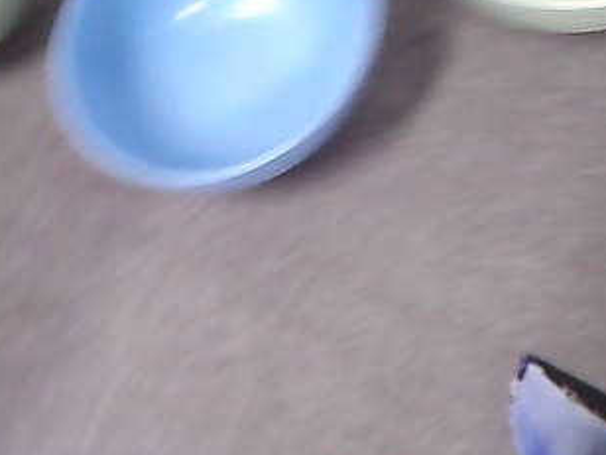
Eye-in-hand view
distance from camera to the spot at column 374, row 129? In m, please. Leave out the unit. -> 0.391
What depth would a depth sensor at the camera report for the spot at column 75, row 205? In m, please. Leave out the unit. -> 0.408
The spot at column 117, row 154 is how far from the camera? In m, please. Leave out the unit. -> 0.354
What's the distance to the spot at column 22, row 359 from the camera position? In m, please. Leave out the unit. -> 0.386
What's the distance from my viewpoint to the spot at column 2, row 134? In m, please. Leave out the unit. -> 0.429
